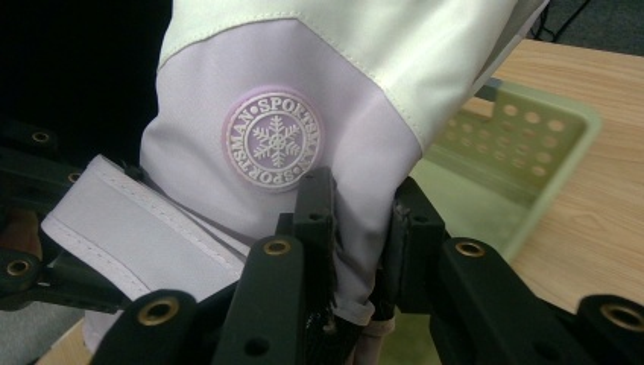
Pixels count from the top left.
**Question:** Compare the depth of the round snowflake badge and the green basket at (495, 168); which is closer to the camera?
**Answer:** The round snowflake badge

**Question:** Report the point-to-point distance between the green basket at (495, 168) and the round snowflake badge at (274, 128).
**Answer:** 0.244 m

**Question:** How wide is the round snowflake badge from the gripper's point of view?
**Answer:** 0.027 m

